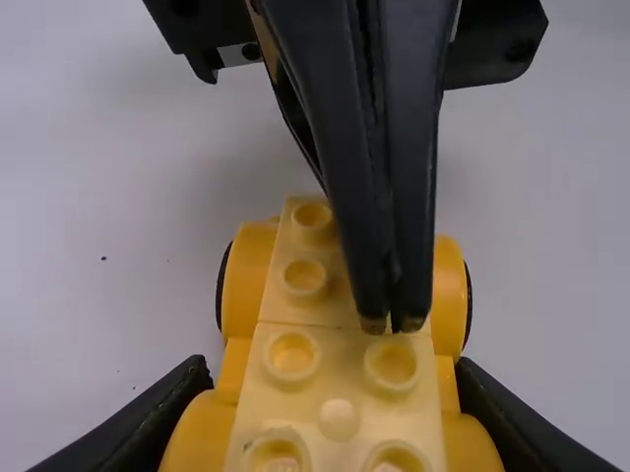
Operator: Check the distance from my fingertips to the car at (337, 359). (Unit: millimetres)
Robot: 33
